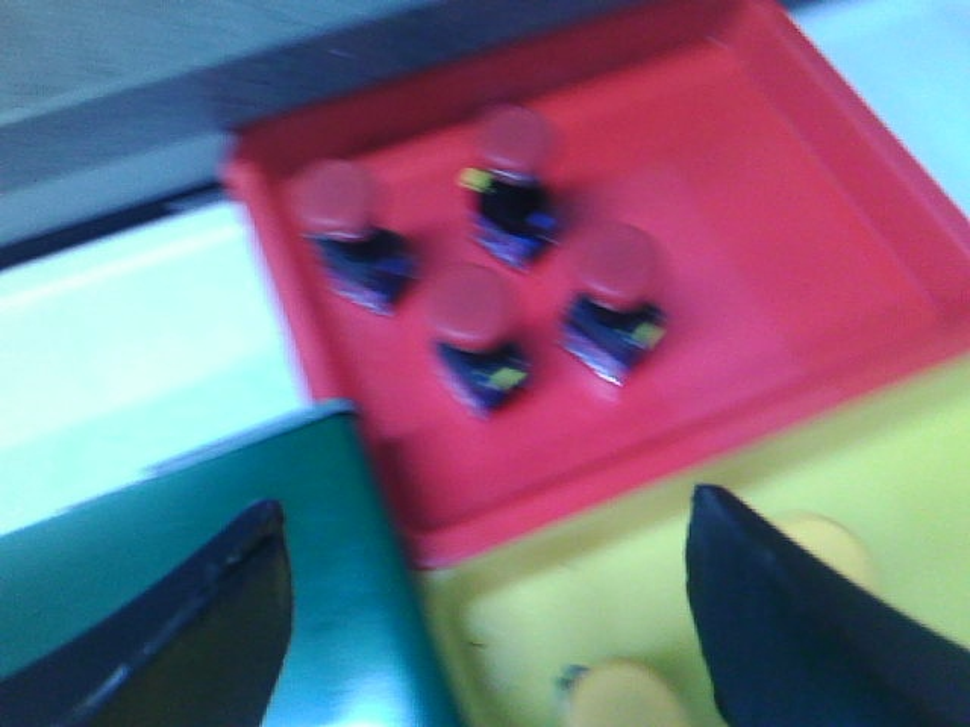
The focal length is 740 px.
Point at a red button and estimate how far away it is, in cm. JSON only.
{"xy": [473, 302], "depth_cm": 30.1}
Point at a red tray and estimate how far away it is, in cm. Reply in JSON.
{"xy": [713, 135], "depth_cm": 43.2}
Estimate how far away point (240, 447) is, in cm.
28.3
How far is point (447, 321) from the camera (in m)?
0.30
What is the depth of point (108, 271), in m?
0.41
